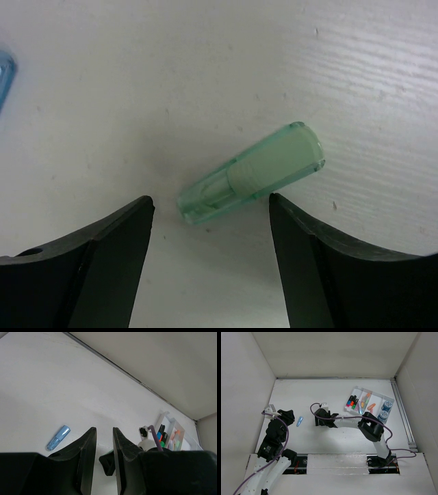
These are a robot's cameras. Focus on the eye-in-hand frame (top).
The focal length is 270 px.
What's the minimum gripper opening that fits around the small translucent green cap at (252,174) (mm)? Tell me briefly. Somewhere near 26 millimeters.
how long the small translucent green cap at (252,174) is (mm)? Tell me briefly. Around 88 millimeters long.
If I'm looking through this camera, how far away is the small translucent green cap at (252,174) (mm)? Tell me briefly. Roughly 150 millimeters.
